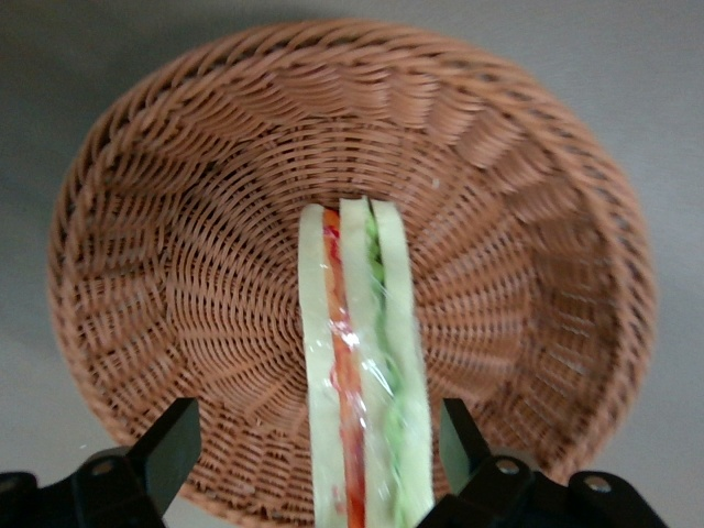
> Quick one: depth of the basket weave seen at x=166, y=253 in millimeters?
Approx. 244 millimeters.
> Compared with the surface at x=34, y=264, is the surface at x=135, y=100 closer to the camera?
Yes.
> the surface at x=120, y=66 or the sandwich seen at x=359, y=374 nearer to camera
The sandwich seen at x=359, y=374.
